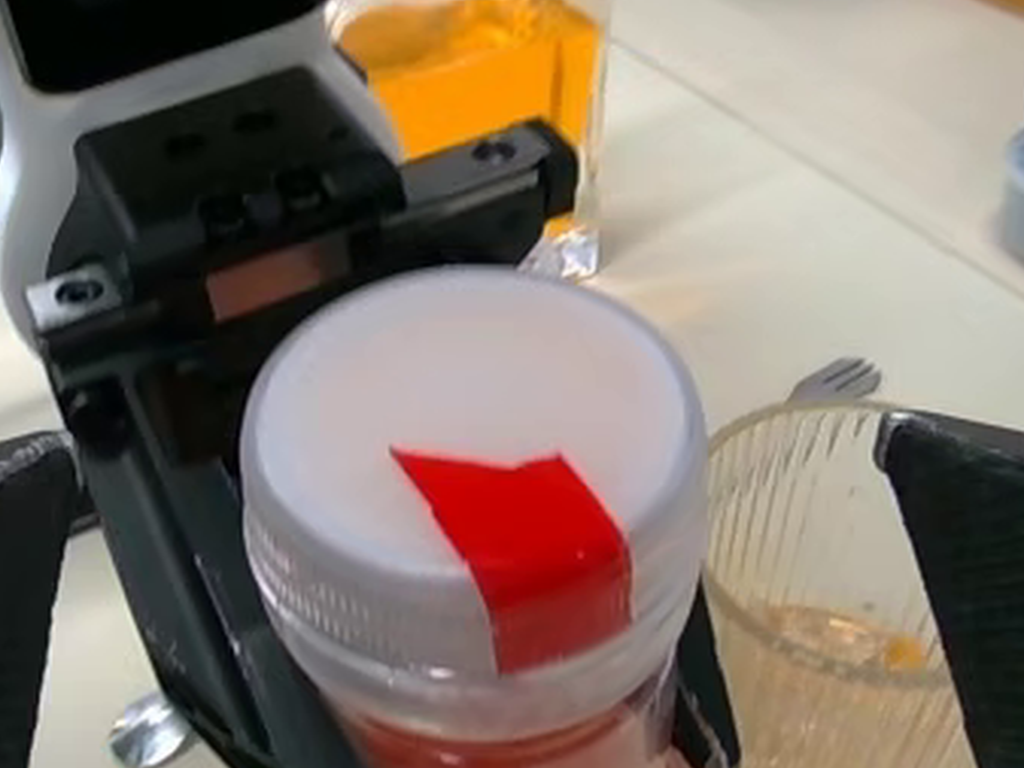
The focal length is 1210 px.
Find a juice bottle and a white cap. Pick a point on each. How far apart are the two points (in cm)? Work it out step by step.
Juice bottle: at (472, 526), depth: about 8.4 cm
White cap: at (472, 365), depth: about 9.7 cm
Offset across the image: about 1.1 cm
Depth offset = 9.7 - 8.4 = 1.3 cm
Straight-line distance = sqrt(offset across the image^2 + depth offset^2) = sqrt(1.1^2 + 1.3^2) = 1.7 cm
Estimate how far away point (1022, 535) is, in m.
0.082
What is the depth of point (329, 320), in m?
0.105
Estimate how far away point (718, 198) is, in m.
0.448
